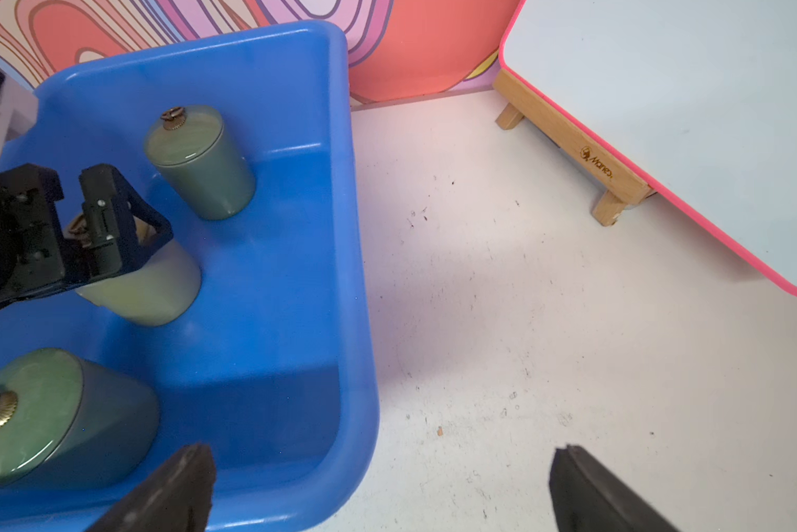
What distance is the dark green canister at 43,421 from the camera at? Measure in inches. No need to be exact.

roughly 9 in

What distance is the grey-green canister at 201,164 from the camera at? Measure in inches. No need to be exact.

roughly 14 in

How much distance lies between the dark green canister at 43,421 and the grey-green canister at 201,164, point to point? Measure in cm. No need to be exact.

roughly 23 cm

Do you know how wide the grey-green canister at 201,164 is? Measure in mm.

roughly 77 mm

